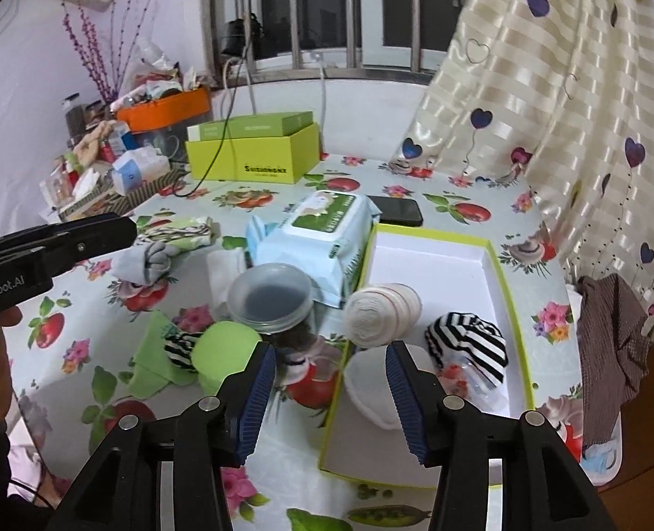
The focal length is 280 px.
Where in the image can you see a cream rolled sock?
(382, 314)

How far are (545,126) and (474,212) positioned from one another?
23.9 centimetres

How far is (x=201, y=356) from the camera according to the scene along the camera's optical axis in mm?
174

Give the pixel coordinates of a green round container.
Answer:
[225, 354]

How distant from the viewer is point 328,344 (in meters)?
0.253

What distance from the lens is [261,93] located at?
2.058ft

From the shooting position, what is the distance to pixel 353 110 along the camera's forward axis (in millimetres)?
570

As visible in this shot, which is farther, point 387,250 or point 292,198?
point 292,198

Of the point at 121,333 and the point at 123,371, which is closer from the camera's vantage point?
the point at 123,371

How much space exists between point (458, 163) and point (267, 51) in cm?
56.6

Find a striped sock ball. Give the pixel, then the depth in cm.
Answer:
(468, 344), 20.4 cm

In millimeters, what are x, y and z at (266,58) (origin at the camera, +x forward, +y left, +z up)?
(590, 160, 545)

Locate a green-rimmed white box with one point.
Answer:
(495,261)

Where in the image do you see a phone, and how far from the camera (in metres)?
(396, 211), 0.419 metres

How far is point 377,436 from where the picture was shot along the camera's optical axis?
172mm

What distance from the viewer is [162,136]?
24.81 inches

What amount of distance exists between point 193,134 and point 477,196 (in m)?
0.609

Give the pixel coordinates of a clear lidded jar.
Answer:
[272,303]

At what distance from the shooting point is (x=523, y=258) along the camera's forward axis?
327 millimetres

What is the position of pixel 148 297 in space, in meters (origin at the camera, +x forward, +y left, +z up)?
(0.303, 0.222, -0.038)

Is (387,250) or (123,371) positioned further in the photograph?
(387,250)

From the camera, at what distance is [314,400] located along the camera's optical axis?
0.210m

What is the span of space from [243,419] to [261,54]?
0.813m
